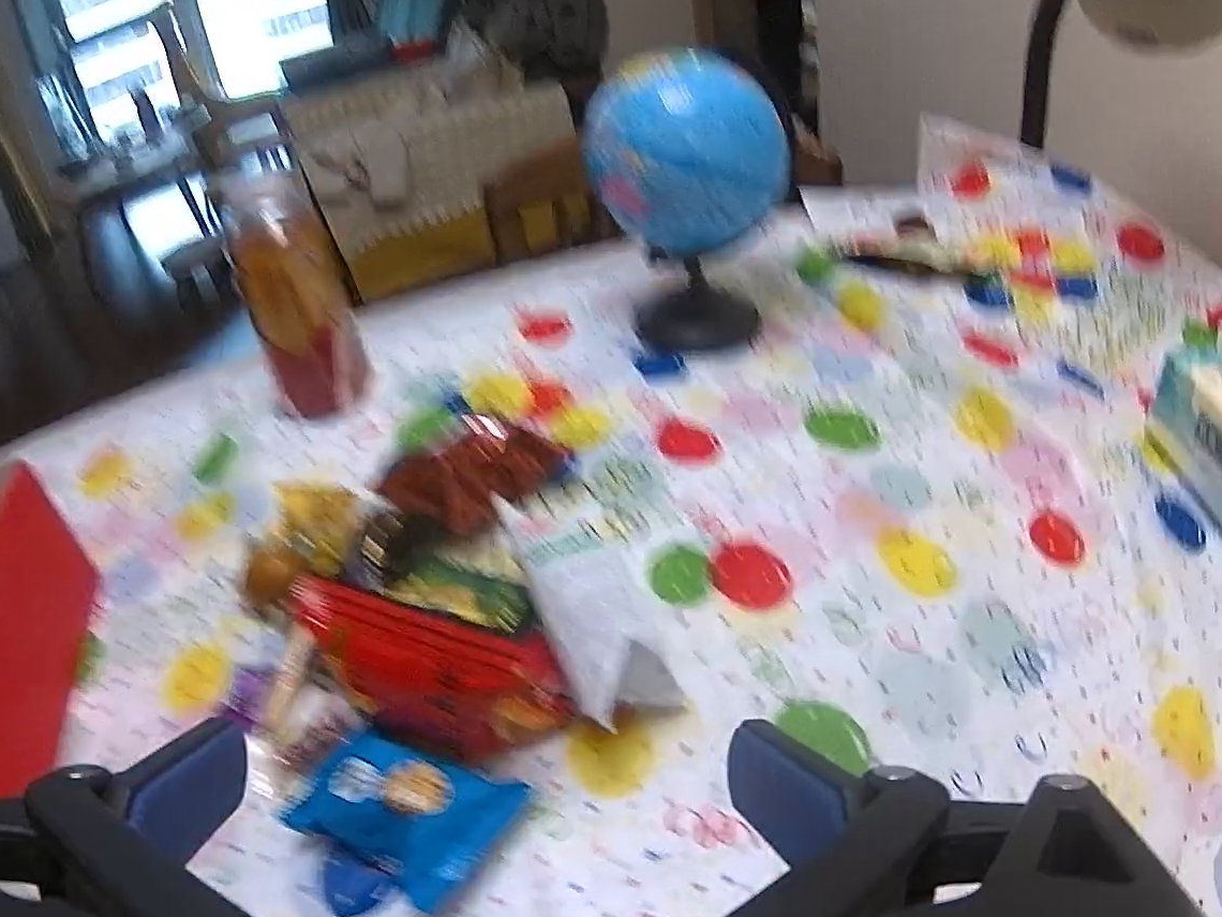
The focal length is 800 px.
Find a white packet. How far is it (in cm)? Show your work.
Position in the image: (600, 625)
Opposite edges: (542, 622), (637, 583)
Apparent size = √((637 - 542)² + (622 - 583)²) = 103 px
True size ≈ 4.5 cm
Distance = focal length · true size / apparent size = 800 · 4.5 / 103 = 35.0 cm
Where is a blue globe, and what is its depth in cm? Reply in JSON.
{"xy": [683, 136], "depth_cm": 43.4}
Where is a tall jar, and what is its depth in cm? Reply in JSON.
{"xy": [284, 257], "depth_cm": 49.4}
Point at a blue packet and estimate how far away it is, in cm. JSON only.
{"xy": [415, 814], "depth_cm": 30.1}
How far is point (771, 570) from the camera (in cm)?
39.7
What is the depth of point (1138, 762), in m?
0.266
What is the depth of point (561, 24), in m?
1.783
